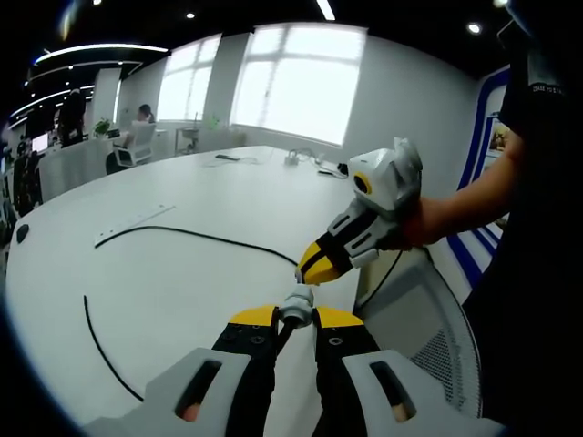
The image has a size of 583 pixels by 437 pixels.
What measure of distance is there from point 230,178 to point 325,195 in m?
0.461

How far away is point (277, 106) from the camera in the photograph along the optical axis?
2379mm

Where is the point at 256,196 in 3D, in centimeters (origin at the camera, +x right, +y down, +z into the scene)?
(-15.0, -9.7, 73.3)

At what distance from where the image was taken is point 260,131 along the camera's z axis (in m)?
2.560

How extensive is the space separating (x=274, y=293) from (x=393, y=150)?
0.305 meters

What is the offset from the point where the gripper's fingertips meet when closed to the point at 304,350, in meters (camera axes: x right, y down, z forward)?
(0.011, 0.140, 0.134)

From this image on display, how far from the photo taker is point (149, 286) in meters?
0.269

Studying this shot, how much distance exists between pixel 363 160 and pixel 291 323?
0.173 m

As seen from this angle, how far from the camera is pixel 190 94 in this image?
2832 mm

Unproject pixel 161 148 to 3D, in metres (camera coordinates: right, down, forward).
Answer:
(-2.513, -1.360, 2.808)

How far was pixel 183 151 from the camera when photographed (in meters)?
2.887

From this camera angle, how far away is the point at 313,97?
2.148 meters

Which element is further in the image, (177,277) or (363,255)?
(177,277)

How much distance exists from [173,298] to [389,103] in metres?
2.516

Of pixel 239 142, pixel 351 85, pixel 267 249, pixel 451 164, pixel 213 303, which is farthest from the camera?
pixel 239 142

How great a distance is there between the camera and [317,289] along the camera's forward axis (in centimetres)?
37.2

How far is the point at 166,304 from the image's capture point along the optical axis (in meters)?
0.253

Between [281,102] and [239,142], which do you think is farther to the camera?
[239,142]

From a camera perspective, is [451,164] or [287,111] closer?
[451,164]

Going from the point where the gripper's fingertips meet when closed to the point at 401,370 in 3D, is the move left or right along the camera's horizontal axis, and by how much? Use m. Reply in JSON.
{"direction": "right", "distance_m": 0.034}

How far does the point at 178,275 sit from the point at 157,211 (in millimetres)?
295

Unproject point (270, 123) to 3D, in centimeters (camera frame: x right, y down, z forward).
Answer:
(-36.3, -140.8, 251.1)

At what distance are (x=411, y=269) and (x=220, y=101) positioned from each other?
3484mm

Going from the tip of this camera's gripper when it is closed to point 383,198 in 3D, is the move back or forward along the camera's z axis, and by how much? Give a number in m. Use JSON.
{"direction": "forward", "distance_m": 0.069}

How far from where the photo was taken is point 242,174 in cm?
95.9

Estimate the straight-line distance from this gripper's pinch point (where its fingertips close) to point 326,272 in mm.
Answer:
102

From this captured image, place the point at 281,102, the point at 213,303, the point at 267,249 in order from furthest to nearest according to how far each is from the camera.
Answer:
the point at 281,102
the point at 267,249
the point at 213,303
